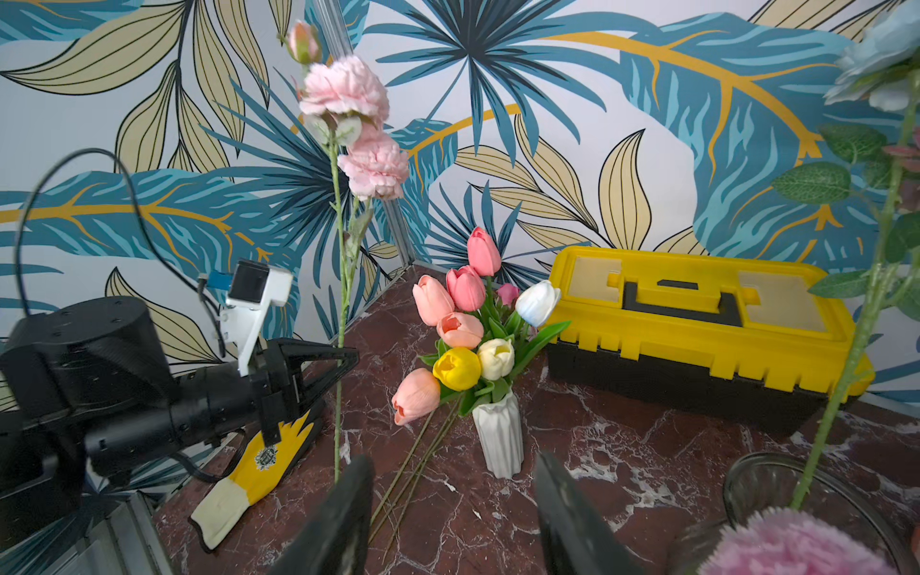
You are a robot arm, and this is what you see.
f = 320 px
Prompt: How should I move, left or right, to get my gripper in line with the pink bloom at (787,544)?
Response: right

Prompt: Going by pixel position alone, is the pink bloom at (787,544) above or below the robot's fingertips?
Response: below

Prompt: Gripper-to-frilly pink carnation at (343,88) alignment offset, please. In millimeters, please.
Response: left 86 millimetres and up 102 millimetres

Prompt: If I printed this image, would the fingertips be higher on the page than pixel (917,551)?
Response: yes

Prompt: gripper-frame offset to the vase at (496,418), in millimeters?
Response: right 51 millimetres, down 223 millimetres and forward 220 millimetres

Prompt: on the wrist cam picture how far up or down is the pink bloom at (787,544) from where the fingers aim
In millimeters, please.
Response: down 55 millimetres

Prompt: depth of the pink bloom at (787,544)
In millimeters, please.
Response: 127 millimetres

